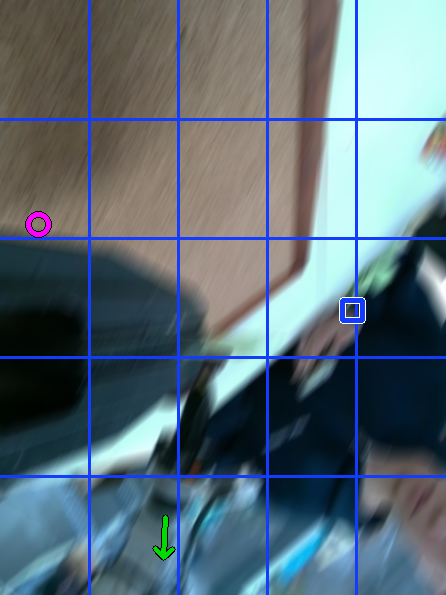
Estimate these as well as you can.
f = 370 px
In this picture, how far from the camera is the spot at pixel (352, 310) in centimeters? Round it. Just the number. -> 68
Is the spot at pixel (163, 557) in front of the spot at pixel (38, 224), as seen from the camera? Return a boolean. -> false
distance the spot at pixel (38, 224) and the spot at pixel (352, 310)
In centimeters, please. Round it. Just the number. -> 63
